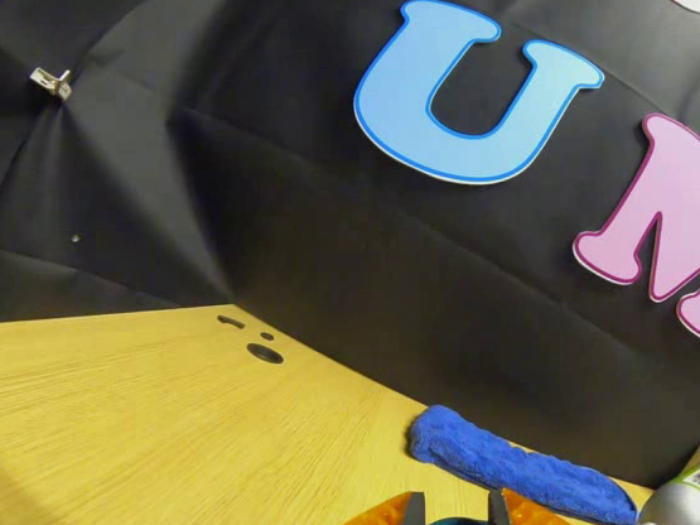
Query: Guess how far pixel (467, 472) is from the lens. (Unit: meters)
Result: 0.391 meters
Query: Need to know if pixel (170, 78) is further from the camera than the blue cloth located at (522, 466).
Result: yes
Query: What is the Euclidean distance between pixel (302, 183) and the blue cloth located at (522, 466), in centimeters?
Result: 58.8 centimeters
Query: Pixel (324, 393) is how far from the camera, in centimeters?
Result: 54.7 centimeters
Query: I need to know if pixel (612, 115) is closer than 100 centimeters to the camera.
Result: yes
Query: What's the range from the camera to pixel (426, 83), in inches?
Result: 23.7 inches
